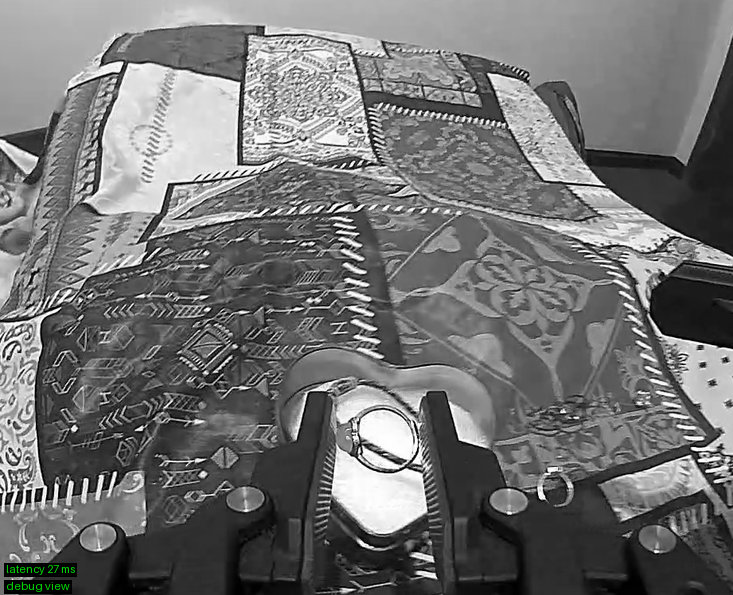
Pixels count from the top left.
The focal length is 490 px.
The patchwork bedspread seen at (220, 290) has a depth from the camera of 282 mm.
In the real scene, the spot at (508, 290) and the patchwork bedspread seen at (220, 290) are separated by 180 mm, point to point.
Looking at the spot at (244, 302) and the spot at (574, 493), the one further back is the spot at (244, 302).
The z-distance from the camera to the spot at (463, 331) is 287 mm.
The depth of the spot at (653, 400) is 285 mm.
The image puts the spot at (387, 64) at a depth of 697 mm.
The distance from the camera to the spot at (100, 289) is 271 mm.
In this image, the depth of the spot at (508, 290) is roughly 306 mm.
